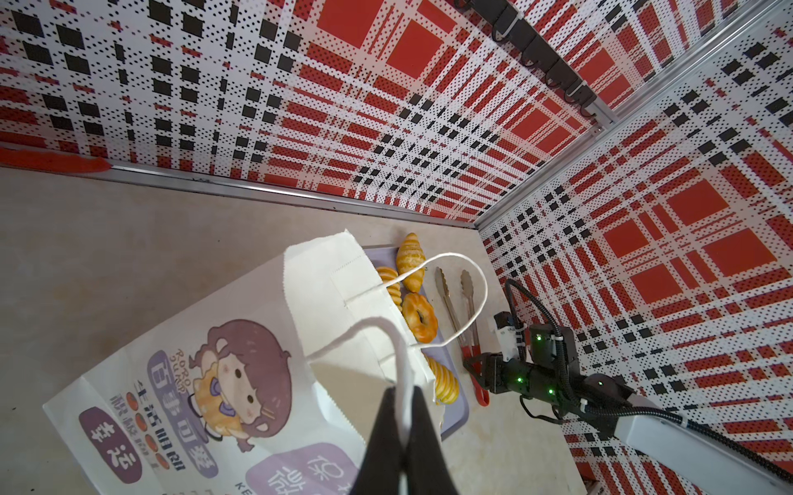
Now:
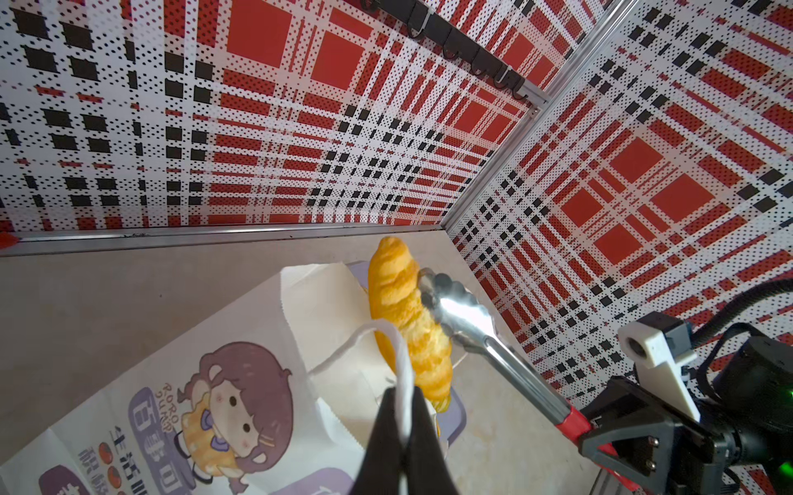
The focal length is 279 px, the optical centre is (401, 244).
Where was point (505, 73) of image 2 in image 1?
[578, 88]
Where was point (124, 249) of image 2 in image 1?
[191, 192]
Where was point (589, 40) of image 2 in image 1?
[675, 66]
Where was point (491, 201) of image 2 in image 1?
[531, 211]
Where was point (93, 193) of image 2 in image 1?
[175, 136]
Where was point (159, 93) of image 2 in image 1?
[249, 56]
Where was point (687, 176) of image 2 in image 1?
[751, 232]
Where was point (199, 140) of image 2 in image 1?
[273, 104]
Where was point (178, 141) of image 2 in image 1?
[255, 102]
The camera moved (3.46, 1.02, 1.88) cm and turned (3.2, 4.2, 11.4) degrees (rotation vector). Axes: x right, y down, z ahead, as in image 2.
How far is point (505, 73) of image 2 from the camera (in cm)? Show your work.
Match in image 1: (578, 88)
Lens distortion: small, but non-square pixels can throw off triangulation
Estimated depth: about 56.8 cm
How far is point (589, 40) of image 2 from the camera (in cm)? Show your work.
Match in image 1: (675, 66)
Lens distortion: small, but non-square pixels can throw off triangulation
Estimated depth: about 65.3 cm
